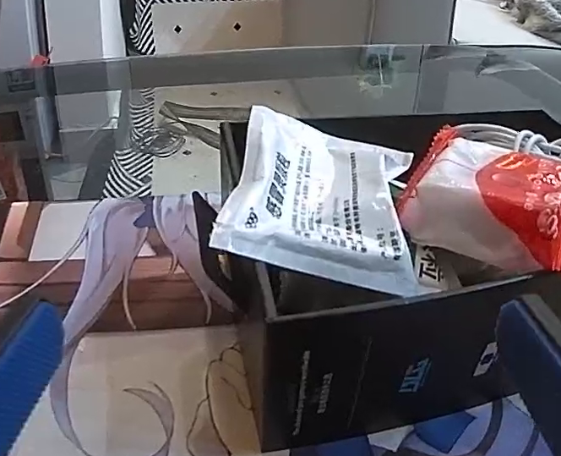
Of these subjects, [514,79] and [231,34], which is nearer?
[514,79]

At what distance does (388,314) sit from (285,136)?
0.091 m

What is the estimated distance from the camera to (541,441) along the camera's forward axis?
17.8 centimetres

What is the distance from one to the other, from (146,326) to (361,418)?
104 millimetres

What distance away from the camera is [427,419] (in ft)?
0.621

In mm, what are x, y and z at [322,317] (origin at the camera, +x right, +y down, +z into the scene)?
(11, 24, 137)

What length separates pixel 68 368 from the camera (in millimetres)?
202

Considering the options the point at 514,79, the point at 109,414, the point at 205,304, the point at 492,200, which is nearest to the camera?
the point at 492,200

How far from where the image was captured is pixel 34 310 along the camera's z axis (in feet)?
0.328

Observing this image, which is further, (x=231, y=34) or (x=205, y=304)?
(x=231, y=34)

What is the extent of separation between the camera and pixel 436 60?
58.4cm

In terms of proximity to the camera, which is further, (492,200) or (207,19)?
(207,19)

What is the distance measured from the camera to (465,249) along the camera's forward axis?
170 mm

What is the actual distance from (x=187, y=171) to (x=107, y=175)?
5.4cm

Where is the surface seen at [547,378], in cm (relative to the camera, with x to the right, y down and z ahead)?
(5.2, 3.1, 9.0)

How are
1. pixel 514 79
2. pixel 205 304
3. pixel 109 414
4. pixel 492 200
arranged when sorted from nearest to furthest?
pixel 492 200 → pixel 109 414 → pixel 205 304 → pixel 514 79

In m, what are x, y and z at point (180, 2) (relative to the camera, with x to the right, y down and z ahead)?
(-0.317, -0.698, 1.491)

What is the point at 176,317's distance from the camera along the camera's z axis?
0.232 meters

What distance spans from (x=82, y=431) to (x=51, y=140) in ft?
0.829

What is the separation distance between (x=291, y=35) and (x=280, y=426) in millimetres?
1482

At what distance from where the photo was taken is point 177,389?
0.201m

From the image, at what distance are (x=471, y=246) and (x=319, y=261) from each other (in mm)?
54

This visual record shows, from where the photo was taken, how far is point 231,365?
0.213m
